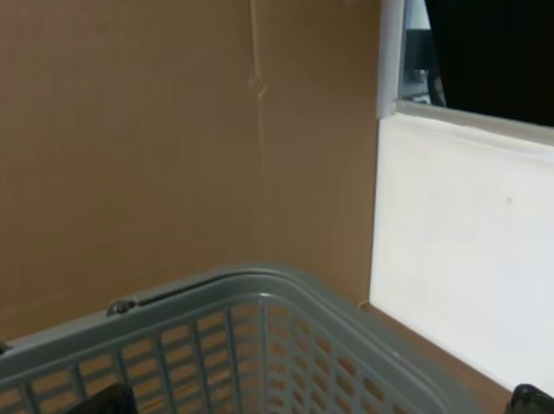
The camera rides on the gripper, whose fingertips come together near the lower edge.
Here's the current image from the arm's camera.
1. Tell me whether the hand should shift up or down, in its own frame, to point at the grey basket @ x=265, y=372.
Down.
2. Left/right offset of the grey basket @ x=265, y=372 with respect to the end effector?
Left 56 millimeters.
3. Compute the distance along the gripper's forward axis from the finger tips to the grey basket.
Approximately 314 millimeters.
